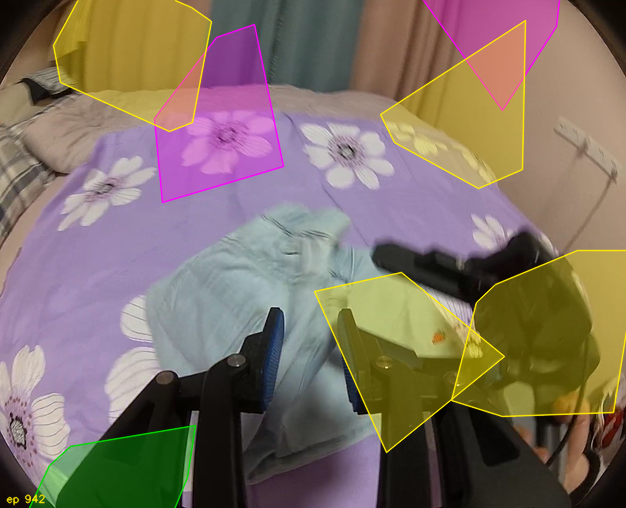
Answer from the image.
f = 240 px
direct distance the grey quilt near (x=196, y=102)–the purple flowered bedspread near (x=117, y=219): 27.2 inches
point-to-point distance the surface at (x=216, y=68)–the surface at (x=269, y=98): 18.2 inches
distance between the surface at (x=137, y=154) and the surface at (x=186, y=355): 21.0 inches
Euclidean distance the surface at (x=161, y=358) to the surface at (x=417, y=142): 29.4 inches
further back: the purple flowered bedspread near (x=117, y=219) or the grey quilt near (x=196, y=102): The grey quilt
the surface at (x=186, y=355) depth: 6.6 inches
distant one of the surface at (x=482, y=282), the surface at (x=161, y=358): The surface at (x=161, y=358)
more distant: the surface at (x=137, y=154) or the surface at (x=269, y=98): The surface at (x=269, y=98)
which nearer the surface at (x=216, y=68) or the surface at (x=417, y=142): The surface at (x=417, y=142)
